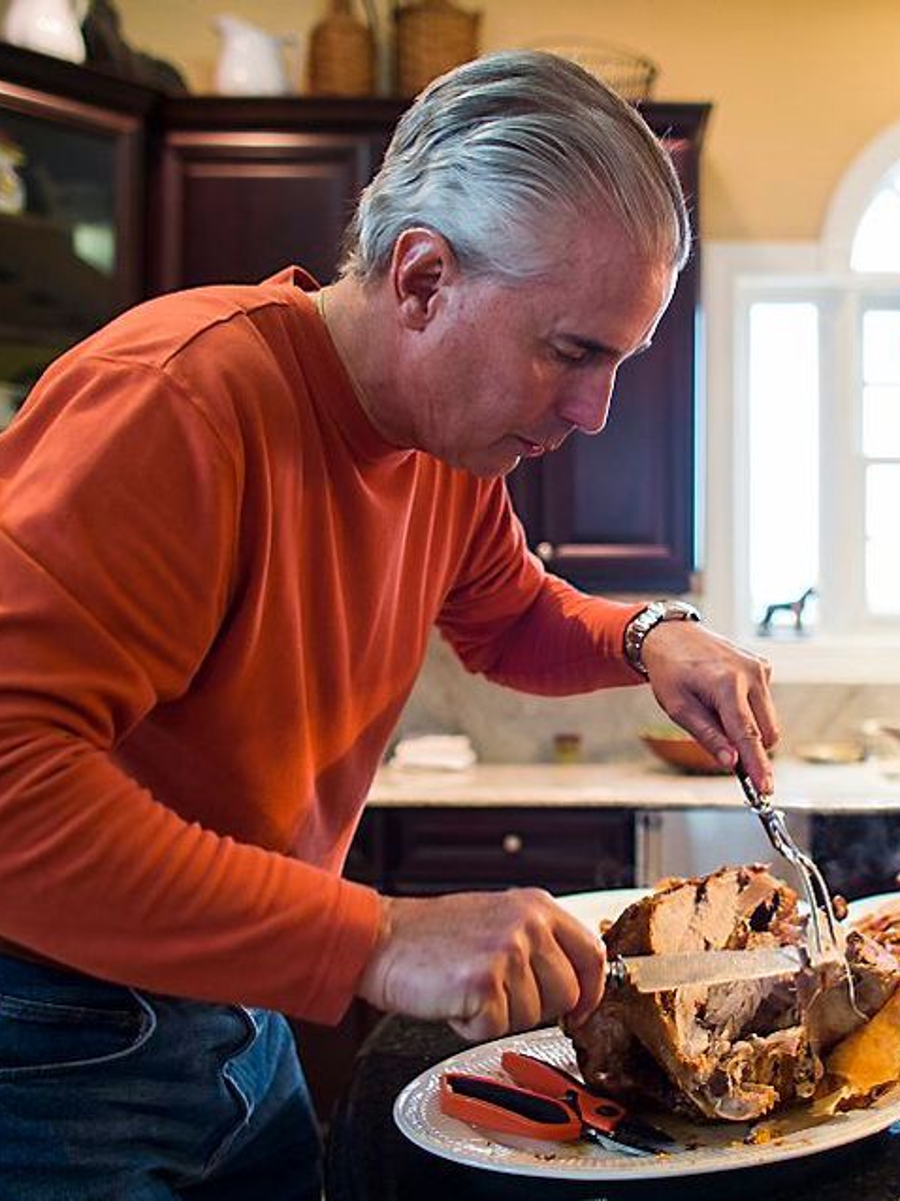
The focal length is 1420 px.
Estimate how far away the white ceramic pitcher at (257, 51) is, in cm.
364.3
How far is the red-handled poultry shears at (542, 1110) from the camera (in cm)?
112.4
